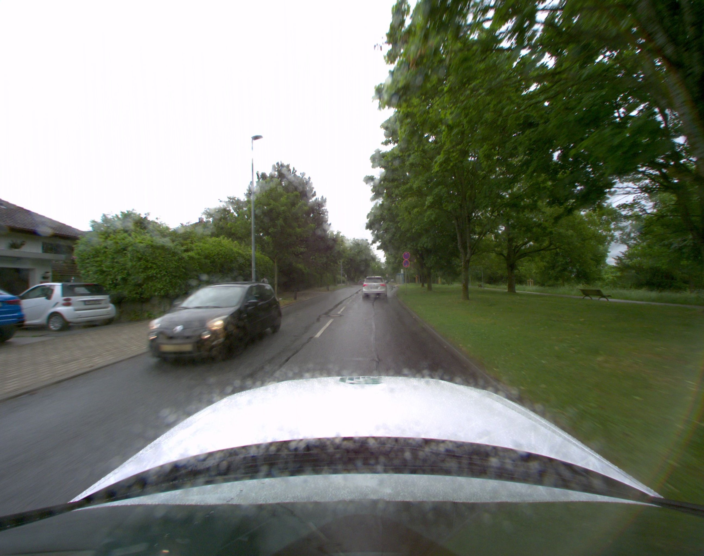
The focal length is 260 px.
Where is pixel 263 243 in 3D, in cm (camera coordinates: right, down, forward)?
(-565, -199, 1594)

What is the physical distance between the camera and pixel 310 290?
29.9 meters

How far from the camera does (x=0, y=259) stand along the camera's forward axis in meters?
9.51

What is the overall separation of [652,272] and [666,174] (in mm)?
36827

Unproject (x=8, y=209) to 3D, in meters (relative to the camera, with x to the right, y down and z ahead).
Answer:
(-24.83, -4.69, 18.74)

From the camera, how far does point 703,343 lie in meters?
3.83

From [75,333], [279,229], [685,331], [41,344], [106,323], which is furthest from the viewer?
[279,229]

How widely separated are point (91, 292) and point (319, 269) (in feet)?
92.1

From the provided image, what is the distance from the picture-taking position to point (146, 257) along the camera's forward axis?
33.7 ft

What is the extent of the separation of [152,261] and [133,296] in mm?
1633

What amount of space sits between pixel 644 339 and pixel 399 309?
8540 millimetres

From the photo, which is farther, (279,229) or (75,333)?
(279,229)

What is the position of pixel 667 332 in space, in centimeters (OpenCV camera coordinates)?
(581, 103, 493)

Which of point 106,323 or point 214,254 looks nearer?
point 106,323

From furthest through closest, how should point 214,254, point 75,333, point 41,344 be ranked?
point 214,254 → point 75,333 → point 41,344

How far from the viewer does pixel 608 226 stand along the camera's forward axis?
46.8 ft

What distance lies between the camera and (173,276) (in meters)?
10.8

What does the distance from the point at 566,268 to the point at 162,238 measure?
1447 inches

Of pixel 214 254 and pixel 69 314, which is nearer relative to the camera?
pixel 69 314

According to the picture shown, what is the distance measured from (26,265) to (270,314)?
36.5 ft

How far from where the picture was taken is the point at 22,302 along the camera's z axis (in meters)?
6.50

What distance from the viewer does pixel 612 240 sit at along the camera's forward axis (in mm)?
14153

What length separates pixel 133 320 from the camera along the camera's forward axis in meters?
10.5
